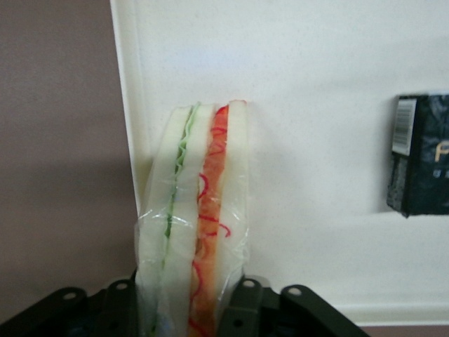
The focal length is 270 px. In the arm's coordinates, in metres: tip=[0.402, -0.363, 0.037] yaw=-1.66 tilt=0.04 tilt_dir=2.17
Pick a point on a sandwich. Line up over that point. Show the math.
Sandwich: pixel (200, 211)
Going straight down, the gripper lands at: (211, 232)
Error right in the image ~ 0.002 m
Error up in the image ~ 0.043 m
Image right, in the arm's axes = (cos(yaw), sin(yaw)) = (cos(-1.66), sin(-1.66)) = (-0.089, -0.996)
Image up, in the arm's axes = (-sin(yaw), cos(yaw)) = (0.996, -0.089)
Move = error right * image right + error up * image up = 0.002 * (-0.089, -0.996) + 0.043 * (0.996, -0.089) = (0.043, -0.006) m
New position = tip + move = (0.402, -0.363) + (0.043, -0.006) = (0.445, -0.369) m
Length of the move = sqrt(0.043**2 + (-0.006)**2) = 0.043 m
Lined up to begin with (within 0.02 m)? 0.043 >= 0.02, so no
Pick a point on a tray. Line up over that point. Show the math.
Tray: pixel (316, 105)
Going straight down, the gripper lands at: (211, 232)
Error right in the image ~ 0.071 m
Error up in the image ~ 0.091 m
Image right, in the arm's axes = (cos(yaw), sin(yaw)) = (cos(-1.66), sin(-1.66)) = (-0.089, -0.996)
Image up, in the arm's axes = (-sin(yaw), cos(yaw)) = (0.996, -0.089)
Move = error right * image right + error up * image up = 0.071 * (-0.089, -0.996) + 0.091 * (0.996, -0.089) = (0.084, -0.079) m
New position = tip + move = (0.402, -0.363) + (0.084, -0.079) = (0.486, -0.442) m
Length of the move = sqrt(0.084**2 + (-0.079)**2) = 0.115 m
Lined up to begin with (within 0.02 m)? 0.115 >= 0.02, so no
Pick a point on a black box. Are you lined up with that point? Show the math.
Black box: pixel (421, 155)
Going straight down, the gripper lands at: (211, 232)
Error right in the image ~ 0.127 m
Error up in the image ~ 0.061 m
Image right, in the arm's axes = (cos(yaw), sin(yaw)) = (cos(-1.66), sin(-1.66)) = (-0.089, -0.996)
Image up, in the arm's axes = (-sin(yaw), cos(yaw)) = (0.996, -0.089)
Move = error right * image right + error up * image up = 0.127 * (-0.089, -0.996) + 0.061 * (0.996, -0.089) = (0.049, -0.132) m
New position = tip + move = (0.402, -0.363) + (0.049, -0.132) = (0.451, -0.495) m
Length of the move = sqrt(0.049**2 + (-0.132)**2) = 0.141 m
Lined up (within 0.02 m)? 0.141 >= 0.02, so no
